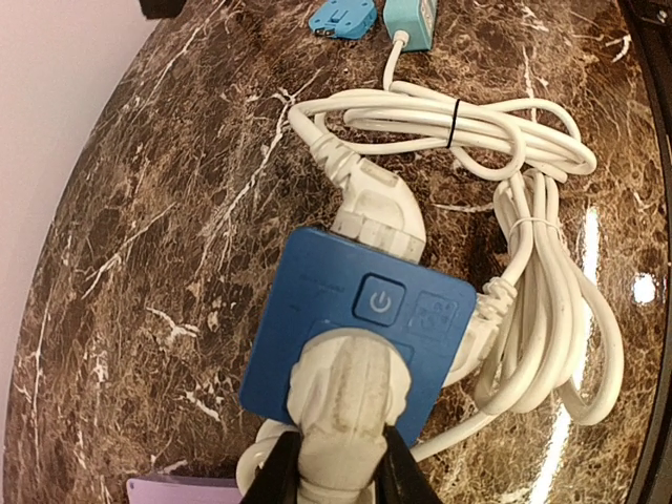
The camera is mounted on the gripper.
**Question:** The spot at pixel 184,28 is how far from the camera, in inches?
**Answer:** About 18.2 in.

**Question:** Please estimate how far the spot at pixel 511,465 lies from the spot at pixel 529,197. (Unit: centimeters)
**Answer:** About 15.9 cm.

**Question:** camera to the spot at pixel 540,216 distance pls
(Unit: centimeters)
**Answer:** About 14.3 cm.

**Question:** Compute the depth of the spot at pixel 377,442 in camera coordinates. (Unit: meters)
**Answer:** About 0.074 m.

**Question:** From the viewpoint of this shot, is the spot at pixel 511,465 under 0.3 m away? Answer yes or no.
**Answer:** Yes.

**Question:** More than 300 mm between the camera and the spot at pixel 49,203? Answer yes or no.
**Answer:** Yes.

